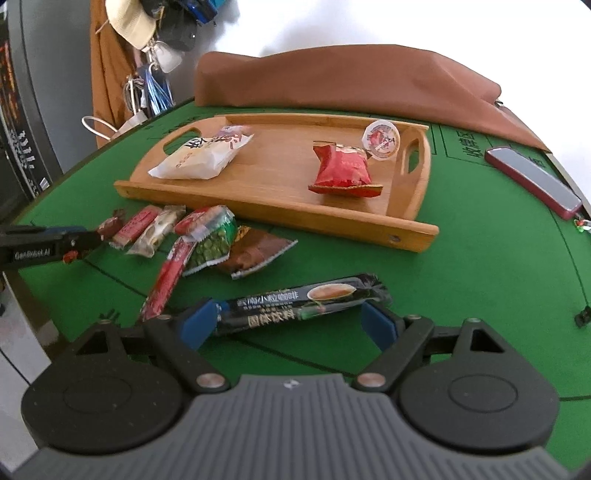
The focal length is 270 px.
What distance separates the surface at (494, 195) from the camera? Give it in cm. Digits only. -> 26.2
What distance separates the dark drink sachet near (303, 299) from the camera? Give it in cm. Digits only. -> 16.5
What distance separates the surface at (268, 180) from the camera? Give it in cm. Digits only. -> 30.3
